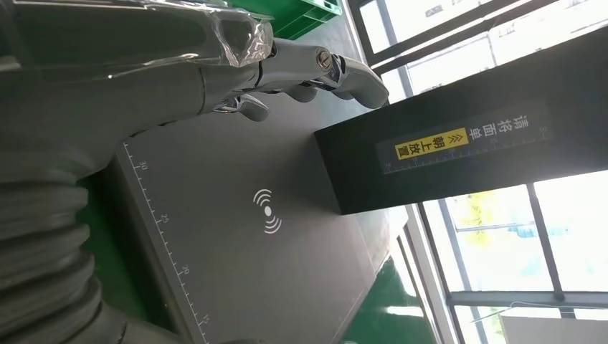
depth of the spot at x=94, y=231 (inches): 9.0
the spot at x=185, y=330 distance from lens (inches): 9.8
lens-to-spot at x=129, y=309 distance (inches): 9.4
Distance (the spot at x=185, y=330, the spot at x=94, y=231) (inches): 4.2
